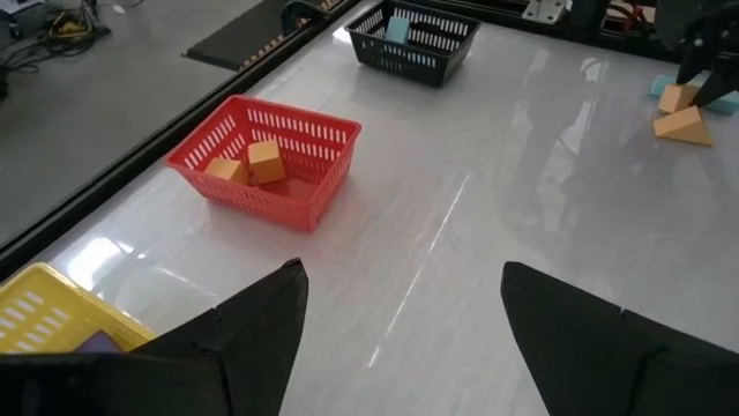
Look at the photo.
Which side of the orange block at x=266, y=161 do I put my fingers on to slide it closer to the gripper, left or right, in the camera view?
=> left
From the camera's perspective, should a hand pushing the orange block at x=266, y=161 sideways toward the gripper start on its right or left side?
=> left
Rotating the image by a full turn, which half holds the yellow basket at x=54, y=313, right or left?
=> left
